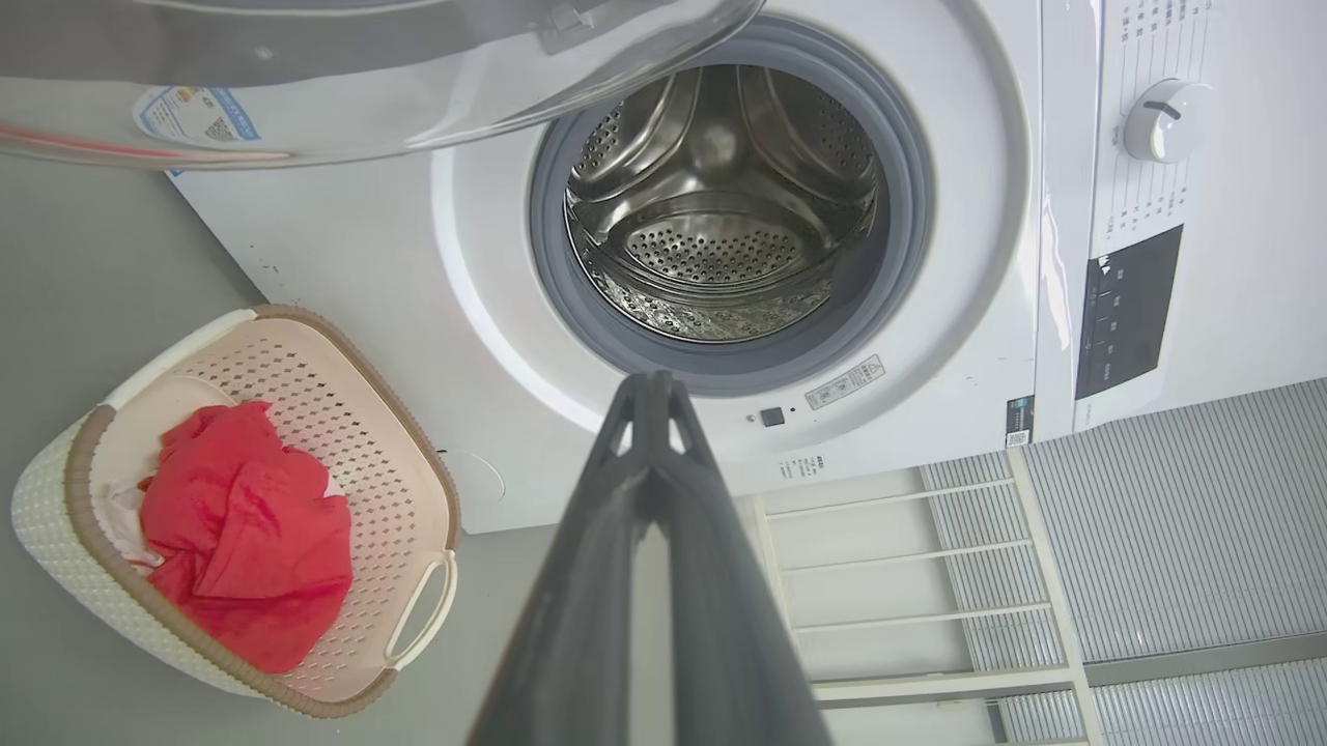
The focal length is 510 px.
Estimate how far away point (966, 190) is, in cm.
40.0
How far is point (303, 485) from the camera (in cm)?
46.0
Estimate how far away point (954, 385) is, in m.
0.486
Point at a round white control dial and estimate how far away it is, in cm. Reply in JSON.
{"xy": [1173, 110], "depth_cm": 33.6}
